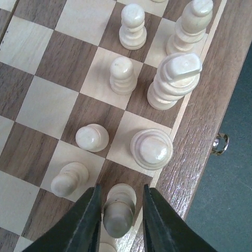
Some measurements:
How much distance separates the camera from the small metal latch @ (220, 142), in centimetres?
13.3cm.
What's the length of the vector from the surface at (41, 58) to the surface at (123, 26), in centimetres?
5.3cm.
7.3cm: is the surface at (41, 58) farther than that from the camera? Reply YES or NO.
YES.
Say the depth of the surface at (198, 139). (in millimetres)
121mm.
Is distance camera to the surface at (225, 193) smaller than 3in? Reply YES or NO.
NO.
